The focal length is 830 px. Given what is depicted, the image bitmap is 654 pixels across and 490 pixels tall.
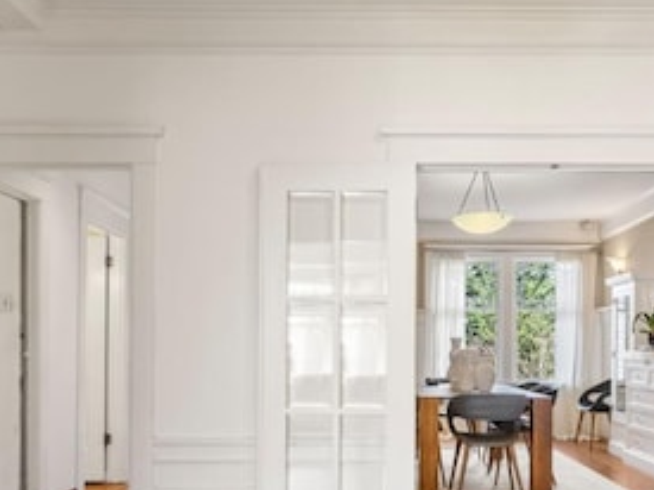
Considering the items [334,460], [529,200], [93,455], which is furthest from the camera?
[529,200]

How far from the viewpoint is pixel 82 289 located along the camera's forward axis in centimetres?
598

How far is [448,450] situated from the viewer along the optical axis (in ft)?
29.0

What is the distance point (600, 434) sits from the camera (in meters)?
9.38

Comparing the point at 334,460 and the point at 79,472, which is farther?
the point at 79,472

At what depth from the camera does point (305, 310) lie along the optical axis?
4.06 metres

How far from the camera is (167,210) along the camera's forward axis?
13.8 feet

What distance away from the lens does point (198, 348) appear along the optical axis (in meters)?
4.11

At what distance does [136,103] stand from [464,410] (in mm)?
3097

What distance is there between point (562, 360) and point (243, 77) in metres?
7.10

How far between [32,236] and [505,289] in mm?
6467

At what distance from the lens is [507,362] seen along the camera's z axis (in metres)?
10.3

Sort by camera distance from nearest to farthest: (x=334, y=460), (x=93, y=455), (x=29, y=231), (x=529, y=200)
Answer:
(x=334, y=460) → (x=29, y=231) → (x=93, y=455) → (x=529, y=200)

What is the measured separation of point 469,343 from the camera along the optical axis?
33.5ft

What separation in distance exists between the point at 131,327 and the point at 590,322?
712cm

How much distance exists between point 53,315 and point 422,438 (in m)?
2.68

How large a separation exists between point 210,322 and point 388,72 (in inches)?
59.4

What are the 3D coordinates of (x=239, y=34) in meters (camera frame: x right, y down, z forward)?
(-0.42, -1.01, 4.25)

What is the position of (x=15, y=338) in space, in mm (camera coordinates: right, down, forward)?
(-1894, 588, 5172)

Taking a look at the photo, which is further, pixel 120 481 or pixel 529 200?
pixel 529 200

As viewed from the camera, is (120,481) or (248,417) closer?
(248,417)

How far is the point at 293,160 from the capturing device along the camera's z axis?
4201 mm

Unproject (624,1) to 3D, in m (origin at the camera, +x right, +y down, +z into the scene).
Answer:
(1.42, -1.15, 4.06)
